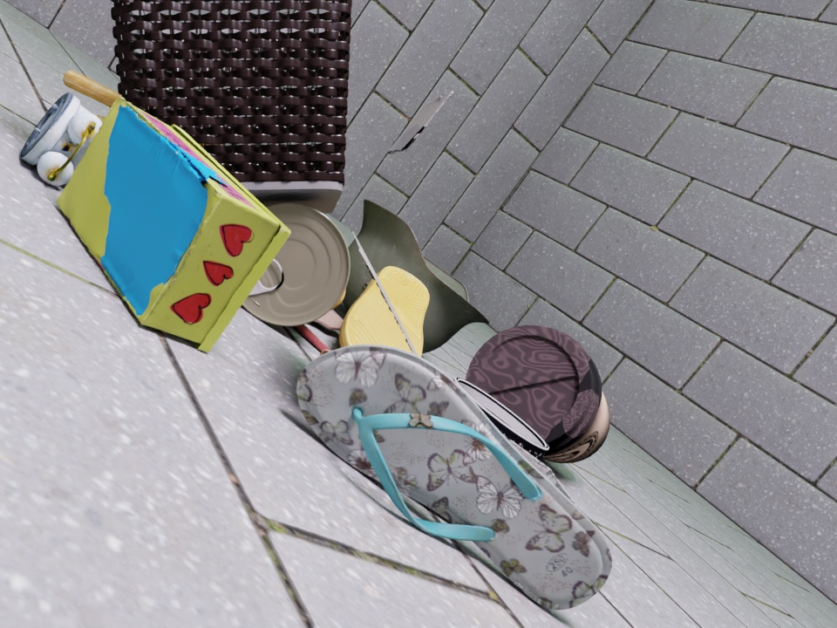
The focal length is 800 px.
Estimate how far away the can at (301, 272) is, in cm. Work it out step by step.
Edges: (313, 208), (282, 326)
True span ≈ 13.2 cm
Span in the image = sqrt((313 - 282)^2 + (326 - 208)^2) = 122 px
Distance = focal length * true span / span in the image = 800 * 13.2 / 122 = 86.6 cm
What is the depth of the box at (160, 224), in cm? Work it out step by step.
Edges: (77, 166), (253, 288)
True span ≈ 17.8 cm
Span in the image = sqrt((253 - 77)^2 + (288 - 166)^2) = 214 px
Distance = focal length * true span / span in the image = 800 * 17.8 / 214 = 66.5 cm
